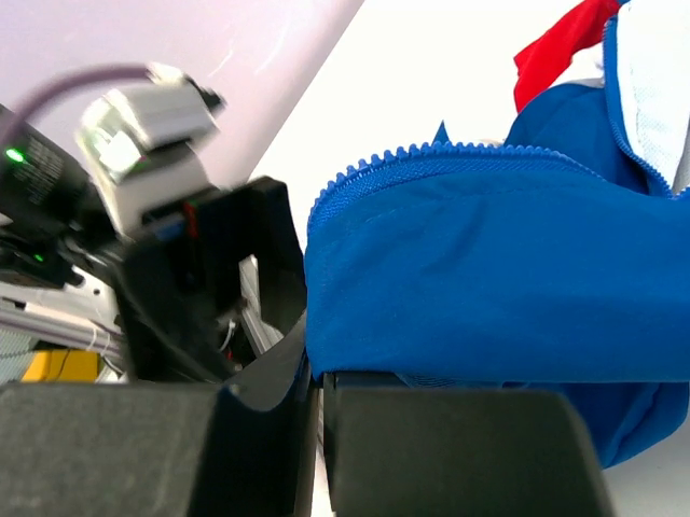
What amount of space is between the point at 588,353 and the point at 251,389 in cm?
7.0

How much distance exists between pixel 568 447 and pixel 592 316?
0.069 m

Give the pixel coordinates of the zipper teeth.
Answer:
[451, 149]

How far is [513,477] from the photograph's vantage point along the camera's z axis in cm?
2.9

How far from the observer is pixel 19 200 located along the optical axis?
213mm

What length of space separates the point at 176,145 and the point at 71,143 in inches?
23.96

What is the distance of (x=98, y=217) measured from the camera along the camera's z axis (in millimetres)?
243

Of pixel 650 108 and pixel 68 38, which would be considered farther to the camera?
pixel 68 38

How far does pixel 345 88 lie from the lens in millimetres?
645

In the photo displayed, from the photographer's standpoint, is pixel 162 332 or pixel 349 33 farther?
pixel 349 33

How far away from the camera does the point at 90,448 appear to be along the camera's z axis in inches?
1.20

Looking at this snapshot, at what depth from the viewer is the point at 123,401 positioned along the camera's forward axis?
3.3 cm

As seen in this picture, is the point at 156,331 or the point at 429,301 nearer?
the point at 429,301

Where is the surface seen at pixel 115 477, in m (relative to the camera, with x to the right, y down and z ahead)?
(-0.016, 0.015, 0.029)

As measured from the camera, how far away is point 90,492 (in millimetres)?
29

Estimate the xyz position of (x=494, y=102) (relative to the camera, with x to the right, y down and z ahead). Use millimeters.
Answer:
(148, -161, 416)

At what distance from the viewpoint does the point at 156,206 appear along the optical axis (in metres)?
0.210

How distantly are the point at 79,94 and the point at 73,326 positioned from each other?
41.1cm
